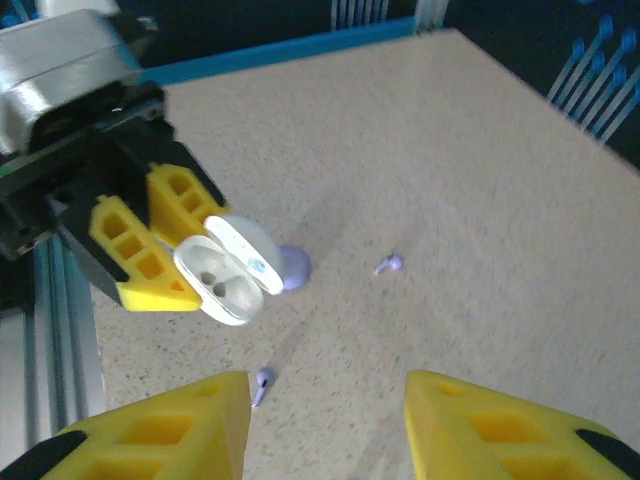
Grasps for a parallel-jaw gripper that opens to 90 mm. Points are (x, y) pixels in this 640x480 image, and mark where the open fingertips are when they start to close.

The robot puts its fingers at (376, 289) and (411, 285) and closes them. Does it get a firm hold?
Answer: No

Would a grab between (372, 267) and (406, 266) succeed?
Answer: Yes

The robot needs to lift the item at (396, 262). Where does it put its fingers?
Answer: [[386, 252], [392, 278]]

